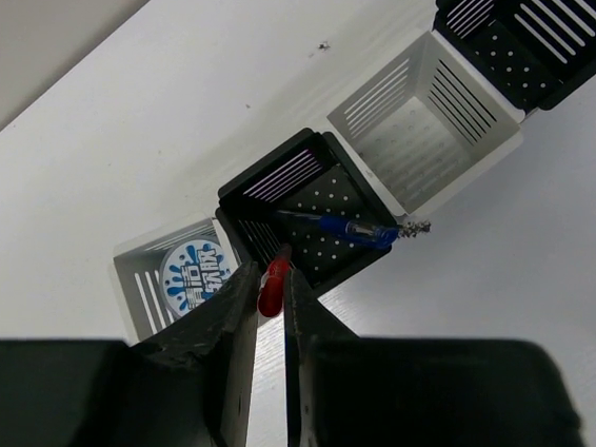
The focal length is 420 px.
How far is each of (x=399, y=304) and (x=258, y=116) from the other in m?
0.196

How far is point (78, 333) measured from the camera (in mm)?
389

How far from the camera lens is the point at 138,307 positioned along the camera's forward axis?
27.1 centimetres

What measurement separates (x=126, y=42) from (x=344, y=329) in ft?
1.295

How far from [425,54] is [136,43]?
10.80 inches

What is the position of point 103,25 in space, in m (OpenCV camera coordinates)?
(-0.183, -0.186, 0.383)

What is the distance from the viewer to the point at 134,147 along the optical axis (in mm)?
383

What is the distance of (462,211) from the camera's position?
322 mm

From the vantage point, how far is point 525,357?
0.111ft

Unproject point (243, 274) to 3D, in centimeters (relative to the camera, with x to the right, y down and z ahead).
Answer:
(-1.7, 1.6, 13.0)

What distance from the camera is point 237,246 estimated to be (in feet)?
0.812

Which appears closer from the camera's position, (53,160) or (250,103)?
(250,103)

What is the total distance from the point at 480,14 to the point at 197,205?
0.856ft

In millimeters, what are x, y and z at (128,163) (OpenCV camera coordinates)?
(-159, -56, 384)

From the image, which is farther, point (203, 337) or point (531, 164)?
point (531, 164)

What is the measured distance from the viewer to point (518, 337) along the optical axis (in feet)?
1.016

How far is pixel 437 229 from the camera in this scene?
0.325m

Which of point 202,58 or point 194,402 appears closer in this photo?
point 194,402

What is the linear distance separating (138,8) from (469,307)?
1.306 feet

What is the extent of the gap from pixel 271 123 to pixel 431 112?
5.15 inches

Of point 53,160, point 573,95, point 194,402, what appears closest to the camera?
point 194,402

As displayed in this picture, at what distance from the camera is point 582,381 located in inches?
1.30

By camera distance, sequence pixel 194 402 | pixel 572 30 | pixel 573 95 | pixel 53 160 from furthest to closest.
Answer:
pixel 53 160 → pixel 573 95 → pixel 572 30 → pixel 194 402
